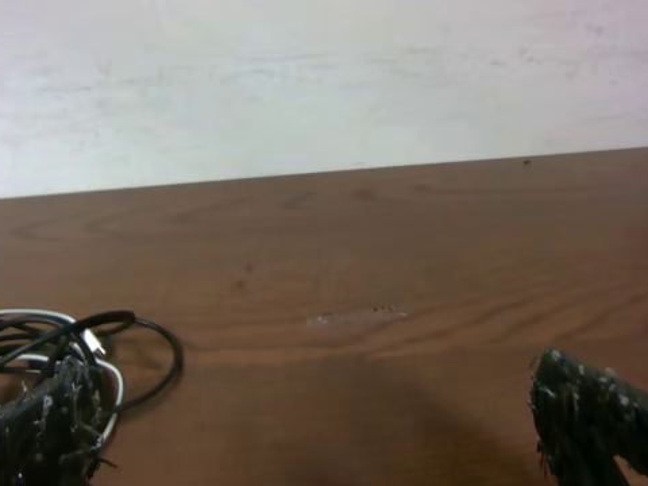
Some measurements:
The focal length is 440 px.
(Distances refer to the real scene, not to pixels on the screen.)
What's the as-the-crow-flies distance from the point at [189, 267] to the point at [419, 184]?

They're about 30.6 cm apart.

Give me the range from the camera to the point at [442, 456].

Depth: 25.5 cm.

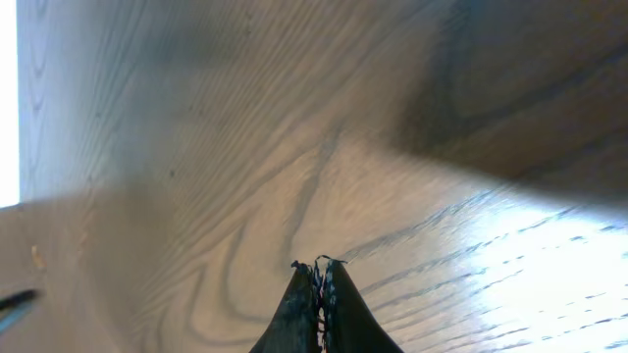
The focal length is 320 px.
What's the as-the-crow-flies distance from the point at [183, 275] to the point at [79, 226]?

They're about 33.1 cm apart.

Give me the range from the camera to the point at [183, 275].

Depth: 31.5 cm.

